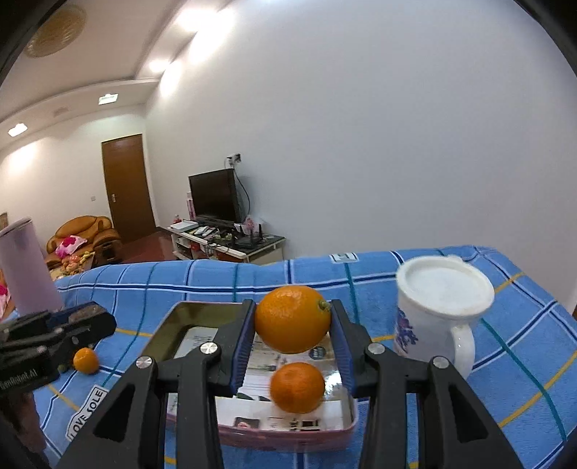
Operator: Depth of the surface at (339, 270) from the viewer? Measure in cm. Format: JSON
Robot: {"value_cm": 29}
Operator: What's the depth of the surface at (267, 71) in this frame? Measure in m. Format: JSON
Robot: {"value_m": 1.31}
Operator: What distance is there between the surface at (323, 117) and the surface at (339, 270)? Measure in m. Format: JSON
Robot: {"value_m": 1.15}
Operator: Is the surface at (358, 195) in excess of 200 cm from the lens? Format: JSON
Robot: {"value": false}
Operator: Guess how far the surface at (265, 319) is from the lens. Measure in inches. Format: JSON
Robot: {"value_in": 4}
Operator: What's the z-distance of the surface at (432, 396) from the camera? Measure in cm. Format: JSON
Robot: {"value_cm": 5}
